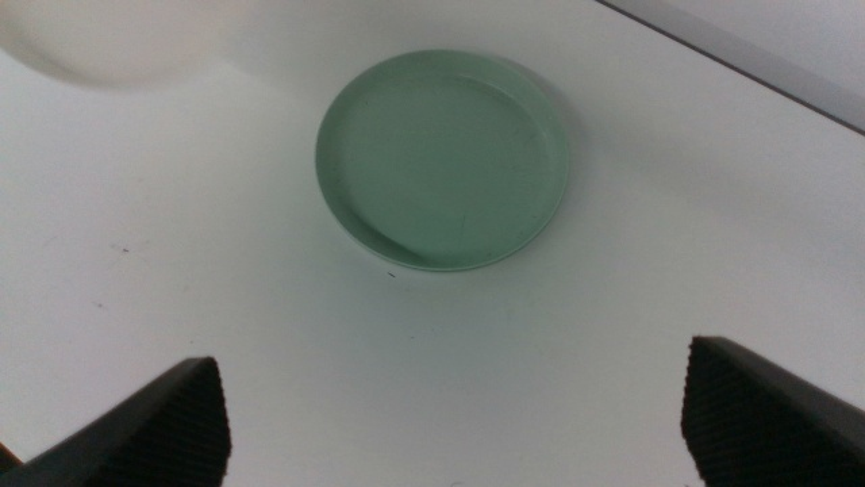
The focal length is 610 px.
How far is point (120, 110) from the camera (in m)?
0.48
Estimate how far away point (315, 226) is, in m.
0.45
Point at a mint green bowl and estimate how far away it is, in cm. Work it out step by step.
Position in the image: (442, 160)
Opposite edges: (316, 160), (568, 160)
Size in the image = 568 - 316 = 252 px
Physical size ~ 18.9 cm
Depth = focal length * physical size / size in the image = 610 * 18.9 / 252 = 45.8 cm
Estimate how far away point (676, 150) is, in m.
0.47
